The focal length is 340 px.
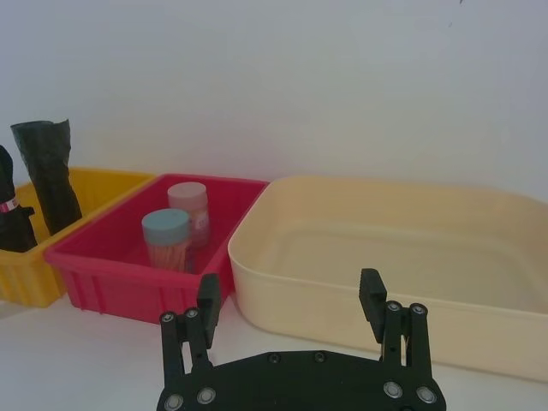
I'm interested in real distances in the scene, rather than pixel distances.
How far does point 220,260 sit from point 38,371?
18.4 centimetres

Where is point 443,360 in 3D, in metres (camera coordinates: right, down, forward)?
(0.140, 0.126, 0.272)

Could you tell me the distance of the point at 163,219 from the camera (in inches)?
13.86

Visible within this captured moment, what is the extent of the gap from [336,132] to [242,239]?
202 millimetres

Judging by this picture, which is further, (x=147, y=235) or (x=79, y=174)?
(x=79, y=174)

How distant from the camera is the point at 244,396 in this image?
101 mm

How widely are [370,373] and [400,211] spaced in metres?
0.362

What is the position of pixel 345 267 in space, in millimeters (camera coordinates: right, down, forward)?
(88, 74, 405)

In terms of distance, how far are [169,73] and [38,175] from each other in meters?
0.219

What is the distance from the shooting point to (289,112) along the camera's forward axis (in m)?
0.452

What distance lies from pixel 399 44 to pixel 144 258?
401 millimetres

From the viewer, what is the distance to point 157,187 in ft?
1.571

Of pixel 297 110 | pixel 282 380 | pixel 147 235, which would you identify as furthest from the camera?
pixel 297 110

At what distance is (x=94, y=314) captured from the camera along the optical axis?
1.132ft

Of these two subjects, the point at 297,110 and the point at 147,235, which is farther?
the point at 297,110

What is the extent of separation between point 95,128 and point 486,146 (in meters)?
0.587

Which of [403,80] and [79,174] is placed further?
[79,174]

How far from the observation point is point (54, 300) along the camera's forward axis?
360 millimetres

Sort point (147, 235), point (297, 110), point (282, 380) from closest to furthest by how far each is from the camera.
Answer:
point (282, 380)
point (147, 235)
point (297, 110)

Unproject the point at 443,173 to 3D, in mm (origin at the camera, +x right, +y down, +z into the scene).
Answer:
(231, -44, 453)

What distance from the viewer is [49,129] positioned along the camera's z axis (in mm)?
404

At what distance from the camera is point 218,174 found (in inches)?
21.04

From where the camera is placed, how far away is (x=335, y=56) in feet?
1.330
